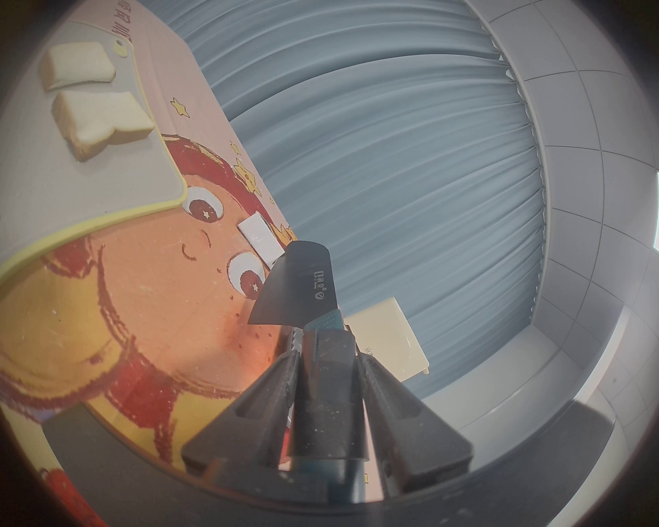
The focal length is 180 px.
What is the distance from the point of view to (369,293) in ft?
3.702

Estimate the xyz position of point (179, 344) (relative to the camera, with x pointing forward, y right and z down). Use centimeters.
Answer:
(6.9, -7.7, 4.2)

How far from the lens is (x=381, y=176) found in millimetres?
871

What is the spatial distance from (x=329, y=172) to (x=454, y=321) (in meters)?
1.515

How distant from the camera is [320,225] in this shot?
0.945 meters

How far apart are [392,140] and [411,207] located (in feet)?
1.240

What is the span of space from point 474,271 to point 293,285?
150.4cm

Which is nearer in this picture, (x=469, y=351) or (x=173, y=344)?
(x=173, y=344)

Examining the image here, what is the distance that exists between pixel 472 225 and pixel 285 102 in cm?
132.7

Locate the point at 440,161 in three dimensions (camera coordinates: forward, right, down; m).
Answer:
(0.844, 0.639, -0.587)

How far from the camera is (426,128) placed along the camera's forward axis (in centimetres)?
77.5

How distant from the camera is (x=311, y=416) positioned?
0.057 meters

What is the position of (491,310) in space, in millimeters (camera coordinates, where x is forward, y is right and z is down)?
(1329, 1566, 464)

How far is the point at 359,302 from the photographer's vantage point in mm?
1148

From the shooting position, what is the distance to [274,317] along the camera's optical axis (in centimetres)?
11.3

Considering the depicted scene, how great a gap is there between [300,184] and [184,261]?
0.859 metres

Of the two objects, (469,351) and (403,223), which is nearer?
(403,223)

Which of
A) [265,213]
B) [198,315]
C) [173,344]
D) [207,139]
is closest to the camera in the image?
[173,344]

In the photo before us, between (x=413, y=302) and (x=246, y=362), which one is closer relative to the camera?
(x=246, y=362)

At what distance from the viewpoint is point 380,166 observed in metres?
0.850

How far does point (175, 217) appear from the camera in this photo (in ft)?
0.334

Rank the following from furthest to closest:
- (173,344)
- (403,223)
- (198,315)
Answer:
(403,223)
(198,315)
(173,344)

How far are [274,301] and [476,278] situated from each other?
62.22 inches
